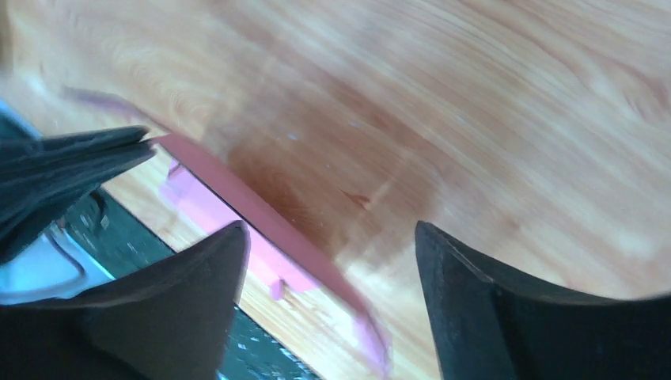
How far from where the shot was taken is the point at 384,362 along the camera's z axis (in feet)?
1.04

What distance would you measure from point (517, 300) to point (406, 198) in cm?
18.9

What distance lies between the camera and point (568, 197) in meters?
0.21

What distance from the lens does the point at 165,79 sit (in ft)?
1.02

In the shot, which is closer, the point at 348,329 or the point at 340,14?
the point at 340,14

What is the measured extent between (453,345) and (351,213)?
0.18 m

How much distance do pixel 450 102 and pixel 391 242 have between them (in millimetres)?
115

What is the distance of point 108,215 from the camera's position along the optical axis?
41.8 centimetres

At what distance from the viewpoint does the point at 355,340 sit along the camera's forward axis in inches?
12.67

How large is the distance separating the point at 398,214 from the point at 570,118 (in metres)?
0.12

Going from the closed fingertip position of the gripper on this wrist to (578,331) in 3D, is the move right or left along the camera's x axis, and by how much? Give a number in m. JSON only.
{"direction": "right", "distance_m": 0.043}

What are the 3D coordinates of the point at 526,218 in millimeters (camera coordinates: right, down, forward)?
(128, 20, 222)

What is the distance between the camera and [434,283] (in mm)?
121

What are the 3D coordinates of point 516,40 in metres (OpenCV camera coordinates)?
(0.105, -0.084, 0.192)

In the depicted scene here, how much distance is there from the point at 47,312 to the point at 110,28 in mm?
362

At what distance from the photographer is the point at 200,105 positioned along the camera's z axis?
30.3cm

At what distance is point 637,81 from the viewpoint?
0.578ft

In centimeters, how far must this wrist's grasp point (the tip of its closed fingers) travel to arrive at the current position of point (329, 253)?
15.5

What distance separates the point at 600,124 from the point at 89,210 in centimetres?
51.5

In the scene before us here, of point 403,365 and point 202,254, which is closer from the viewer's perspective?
point 202,254

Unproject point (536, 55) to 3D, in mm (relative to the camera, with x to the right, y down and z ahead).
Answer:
(116, -75, 190)

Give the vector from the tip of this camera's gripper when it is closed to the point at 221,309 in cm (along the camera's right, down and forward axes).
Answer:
(-3.1, 2.3, -3.5)

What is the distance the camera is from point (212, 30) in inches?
10.72

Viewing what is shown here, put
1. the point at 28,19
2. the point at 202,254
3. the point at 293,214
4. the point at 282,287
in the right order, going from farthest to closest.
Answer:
the point at 28,19 → the point at 282,287 → the point at 293,214 → the point at 202,254

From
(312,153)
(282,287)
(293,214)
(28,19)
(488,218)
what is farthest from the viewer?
(28,19)

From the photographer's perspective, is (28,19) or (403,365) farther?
(28,19)

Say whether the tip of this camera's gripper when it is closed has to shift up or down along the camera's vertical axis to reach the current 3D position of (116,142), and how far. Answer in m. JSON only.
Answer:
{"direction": "up", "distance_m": 0.035}
